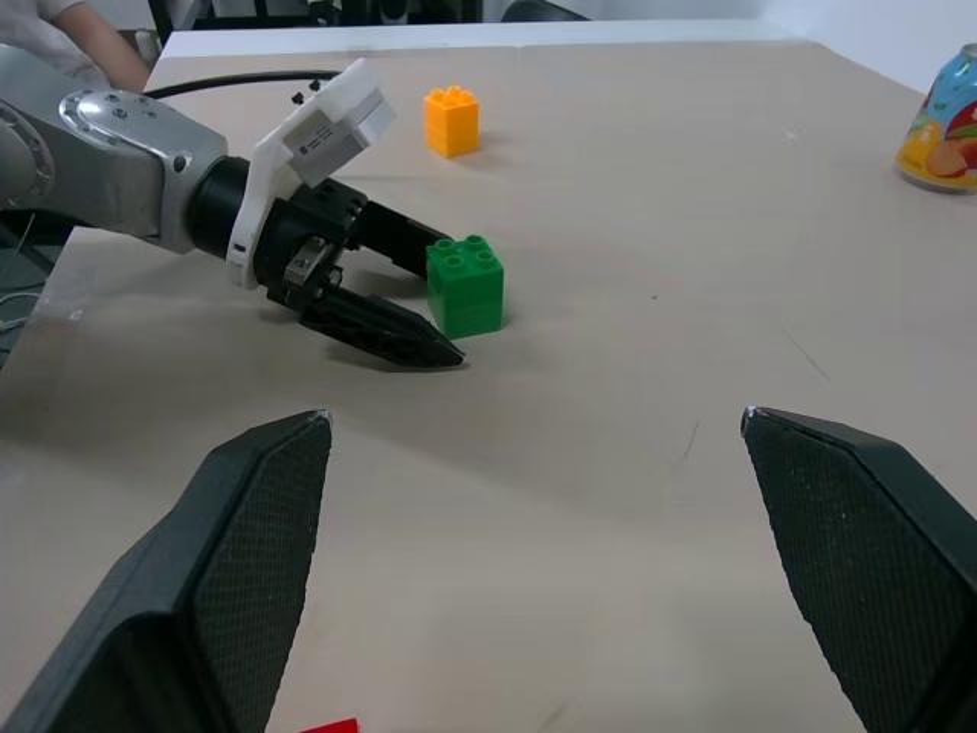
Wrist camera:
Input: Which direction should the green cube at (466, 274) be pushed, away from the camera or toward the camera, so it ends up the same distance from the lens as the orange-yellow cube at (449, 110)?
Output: away from the camera
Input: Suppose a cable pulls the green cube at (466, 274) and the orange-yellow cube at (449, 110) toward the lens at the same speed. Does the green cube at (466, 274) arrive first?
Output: yes
